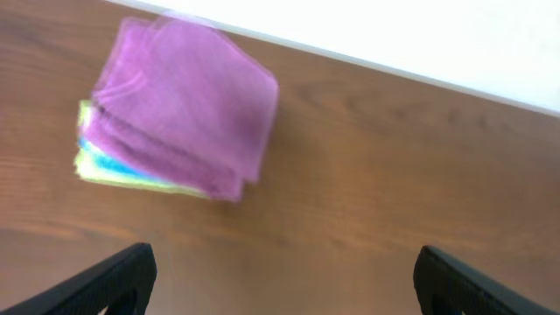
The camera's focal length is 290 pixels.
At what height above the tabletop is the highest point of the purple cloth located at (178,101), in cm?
It reaches 15.2 centimeters.

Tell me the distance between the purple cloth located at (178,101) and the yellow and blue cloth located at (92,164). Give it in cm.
My estimate is 13.0 centimeters.

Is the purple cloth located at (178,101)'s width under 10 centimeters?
Nope.

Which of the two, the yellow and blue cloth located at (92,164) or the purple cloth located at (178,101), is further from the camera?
The yellow and blue cloth, by depth.

